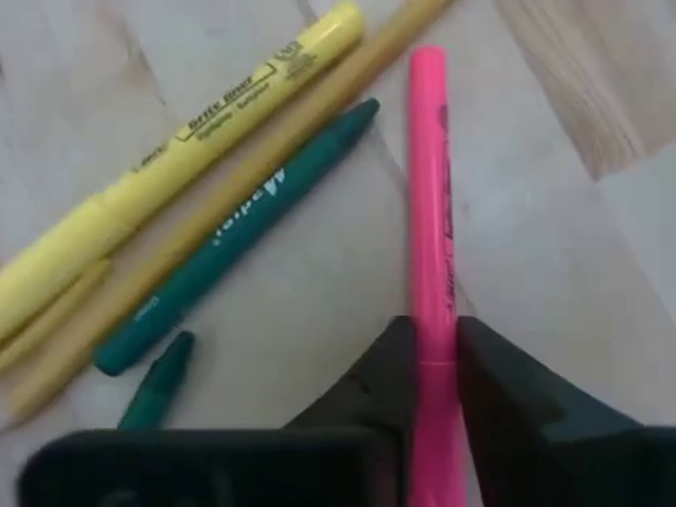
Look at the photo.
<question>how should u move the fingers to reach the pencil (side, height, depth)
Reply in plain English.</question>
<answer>The move is 3.9 cm left, 3.8 cm up and 0.8 cm forward.</answer>
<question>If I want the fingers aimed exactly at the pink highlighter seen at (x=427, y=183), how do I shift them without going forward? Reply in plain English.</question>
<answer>0.2 cm left and 3.5 cm up, roughly.</answer>
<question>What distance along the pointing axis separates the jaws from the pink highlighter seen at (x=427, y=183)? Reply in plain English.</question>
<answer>Estimated 0.6 cm.</answer>
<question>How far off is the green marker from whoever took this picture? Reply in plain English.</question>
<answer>Somewhere near 10.0 cm.</answer>
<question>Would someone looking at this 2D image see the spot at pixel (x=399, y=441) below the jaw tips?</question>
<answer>Yes.</answer>
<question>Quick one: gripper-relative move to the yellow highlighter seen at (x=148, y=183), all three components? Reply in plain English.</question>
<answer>Estimate: 6.2 cm left, 3.6 cm up and 0.1 cm forward.</answer>
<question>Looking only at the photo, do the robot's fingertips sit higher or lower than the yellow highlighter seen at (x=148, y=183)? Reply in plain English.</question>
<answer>In the photo, the robot's fingertips appear lower than the yellow highlighter seen at (x=148, y=183).</answer>
